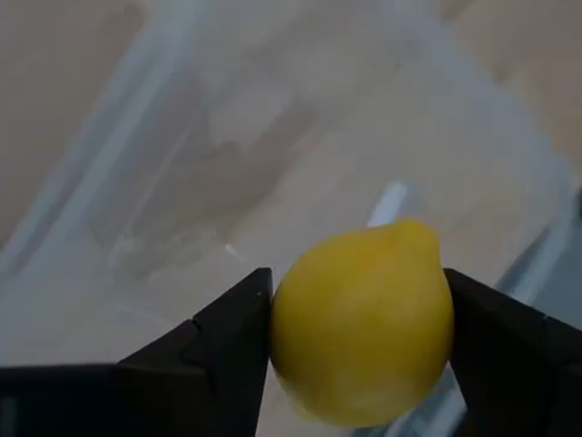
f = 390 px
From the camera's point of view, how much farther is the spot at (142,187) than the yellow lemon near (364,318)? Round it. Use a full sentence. Compared with the yellow lemon near (364,318), the spot at (142,187) is farther from the lens by 9 centimeters.
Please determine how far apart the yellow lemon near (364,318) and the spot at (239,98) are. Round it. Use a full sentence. The distance of the yellow lemon near (364,318) from the spot at (239,98) is about 12 centimeters.
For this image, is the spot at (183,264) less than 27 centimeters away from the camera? Yes.
